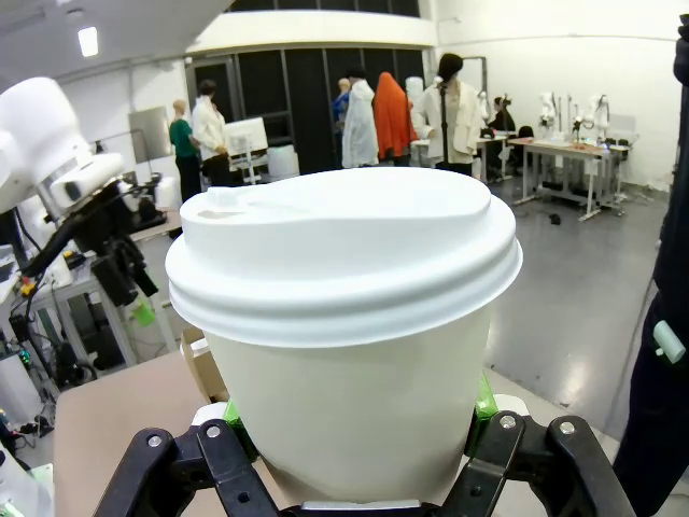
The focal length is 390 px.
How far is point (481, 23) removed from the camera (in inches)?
235.97

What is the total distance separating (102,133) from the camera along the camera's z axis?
4.977 metres

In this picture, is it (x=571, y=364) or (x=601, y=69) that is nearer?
(x=571, y=364)

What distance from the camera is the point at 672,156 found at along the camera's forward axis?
4253 mm

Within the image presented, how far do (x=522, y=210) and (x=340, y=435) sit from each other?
15.915 ft

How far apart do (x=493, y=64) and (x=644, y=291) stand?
5.416 metres

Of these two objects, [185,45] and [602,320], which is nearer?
[602,320]

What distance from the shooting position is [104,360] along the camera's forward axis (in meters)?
2.255

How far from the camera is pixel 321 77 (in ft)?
21.138

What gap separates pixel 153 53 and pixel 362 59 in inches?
148.13

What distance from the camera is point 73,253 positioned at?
2180 mm

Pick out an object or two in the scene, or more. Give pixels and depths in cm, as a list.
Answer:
- cup (346, 324): 6.4 cm

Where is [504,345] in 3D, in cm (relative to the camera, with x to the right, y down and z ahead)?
(94.5, 46.1, 216.4)

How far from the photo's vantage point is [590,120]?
3725 millimetres

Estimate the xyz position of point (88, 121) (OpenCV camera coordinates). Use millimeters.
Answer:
(-3879, -2216, 4782)

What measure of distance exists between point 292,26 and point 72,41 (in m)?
3.837

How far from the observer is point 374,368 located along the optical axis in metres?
0.071

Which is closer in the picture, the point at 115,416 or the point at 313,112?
the point at 115,416
